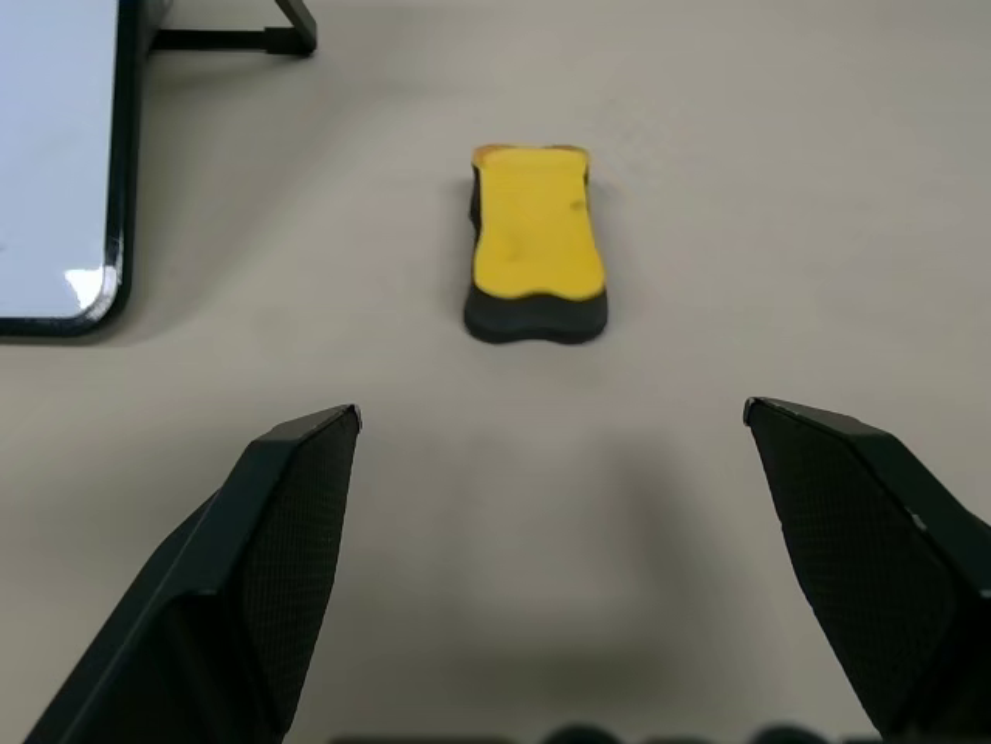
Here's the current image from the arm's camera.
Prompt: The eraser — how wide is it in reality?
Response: About 1.3 inches.

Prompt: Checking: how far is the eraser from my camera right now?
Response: About 6.6 inches.

